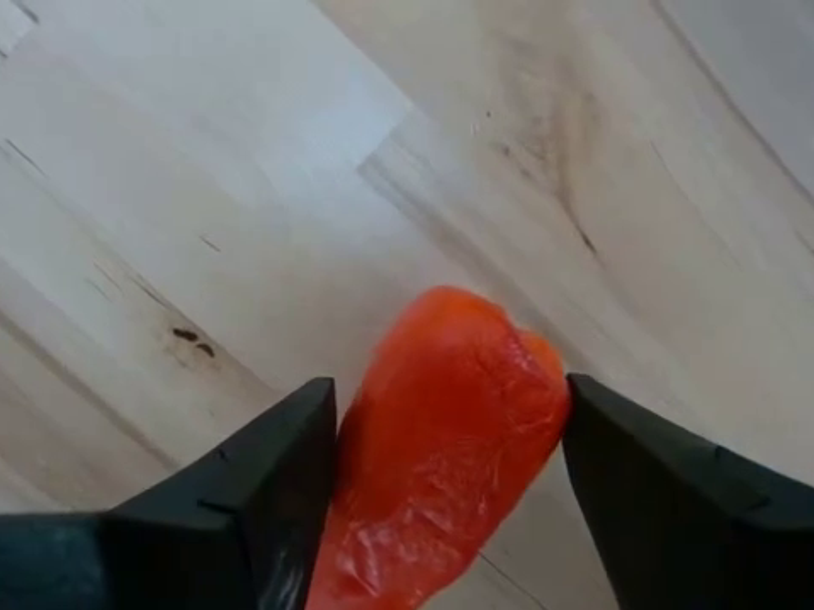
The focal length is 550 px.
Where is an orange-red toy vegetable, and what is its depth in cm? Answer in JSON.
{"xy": [454, 418], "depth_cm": 9.2}
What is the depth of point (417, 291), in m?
0.13
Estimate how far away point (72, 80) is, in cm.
12.0
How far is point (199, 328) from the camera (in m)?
0.12
